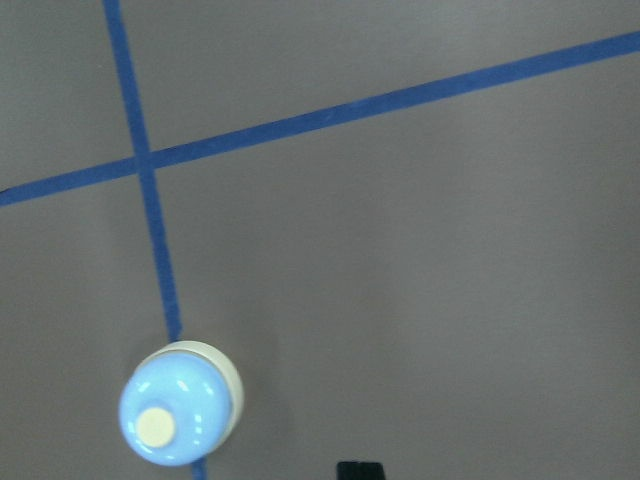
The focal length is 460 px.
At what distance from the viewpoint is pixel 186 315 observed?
270 mm

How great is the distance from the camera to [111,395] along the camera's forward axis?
0.279 meters

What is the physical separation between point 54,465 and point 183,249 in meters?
0.162

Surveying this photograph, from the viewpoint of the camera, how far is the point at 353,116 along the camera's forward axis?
251 millimetres

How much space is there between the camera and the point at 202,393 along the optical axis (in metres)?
0.236

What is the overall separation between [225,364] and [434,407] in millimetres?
118

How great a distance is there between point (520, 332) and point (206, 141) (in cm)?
20.2

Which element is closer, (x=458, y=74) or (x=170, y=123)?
(x=458, y=74)

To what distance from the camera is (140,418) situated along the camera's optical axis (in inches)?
8.88

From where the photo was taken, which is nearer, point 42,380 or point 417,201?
point 417,201

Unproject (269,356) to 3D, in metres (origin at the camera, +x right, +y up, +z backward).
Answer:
(-0.029, -0.068, -0.264)

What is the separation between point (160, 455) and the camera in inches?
9.00

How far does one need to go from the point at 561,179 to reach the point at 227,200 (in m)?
0.180

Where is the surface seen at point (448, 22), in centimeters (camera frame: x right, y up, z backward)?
(6.7, 11.3, -24.2)

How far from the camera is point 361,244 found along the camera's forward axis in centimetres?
25.4

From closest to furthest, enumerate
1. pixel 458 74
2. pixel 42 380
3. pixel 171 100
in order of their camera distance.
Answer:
pixel 458 74, pixel 171 100, pixel 42 380

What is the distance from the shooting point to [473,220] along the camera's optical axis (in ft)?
0.806

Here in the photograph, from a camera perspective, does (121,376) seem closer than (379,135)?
No

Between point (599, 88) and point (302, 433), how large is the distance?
24.4 centimetres

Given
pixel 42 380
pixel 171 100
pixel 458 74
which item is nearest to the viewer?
pixel 458 74

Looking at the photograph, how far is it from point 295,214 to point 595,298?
6.48 inches

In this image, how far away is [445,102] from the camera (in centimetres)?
24.4

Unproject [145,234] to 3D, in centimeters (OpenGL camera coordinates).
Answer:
(-10.3, 0.2, -27.1)
